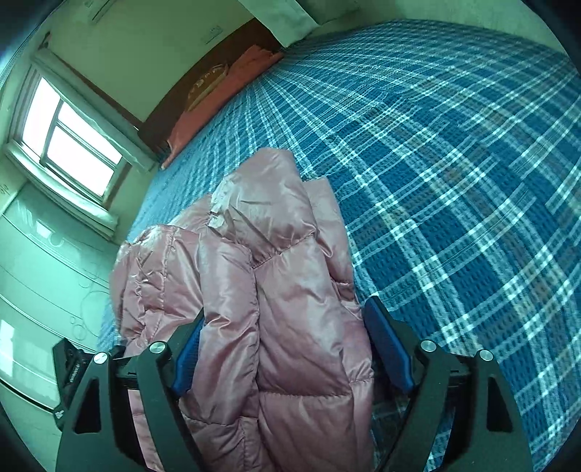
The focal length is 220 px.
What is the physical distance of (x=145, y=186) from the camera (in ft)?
5.363

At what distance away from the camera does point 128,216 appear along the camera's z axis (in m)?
1.795

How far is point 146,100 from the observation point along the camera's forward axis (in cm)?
112.7

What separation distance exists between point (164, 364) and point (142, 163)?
1770 mm

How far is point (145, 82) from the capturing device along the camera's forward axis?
1.023m

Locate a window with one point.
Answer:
(69, 142)

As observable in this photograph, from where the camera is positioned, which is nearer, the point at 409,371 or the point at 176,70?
the point at 409,371

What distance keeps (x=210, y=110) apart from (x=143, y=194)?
3.997ft

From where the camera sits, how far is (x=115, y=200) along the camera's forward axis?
166.1 cm

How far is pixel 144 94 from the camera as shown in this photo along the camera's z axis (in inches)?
42.86

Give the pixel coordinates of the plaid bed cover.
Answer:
(453, 163)

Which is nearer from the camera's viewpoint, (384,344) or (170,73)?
(384,344)

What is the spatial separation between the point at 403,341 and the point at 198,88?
137.9 cm

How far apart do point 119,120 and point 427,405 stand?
204.8 centimetres

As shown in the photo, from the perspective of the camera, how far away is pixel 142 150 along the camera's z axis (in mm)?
1322

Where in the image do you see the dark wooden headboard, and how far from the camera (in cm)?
[174,90], 110.3 cm

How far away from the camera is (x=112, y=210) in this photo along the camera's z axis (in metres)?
1.700

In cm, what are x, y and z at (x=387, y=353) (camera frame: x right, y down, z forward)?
(4.0, 4.6, 8.0)

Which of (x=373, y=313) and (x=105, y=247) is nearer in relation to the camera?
(x=373, y=313)

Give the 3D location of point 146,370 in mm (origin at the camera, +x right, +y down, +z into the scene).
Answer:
(-52, 45, 58)

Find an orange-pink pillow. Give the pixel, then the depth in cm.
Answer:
(225,94), 90.3 cm
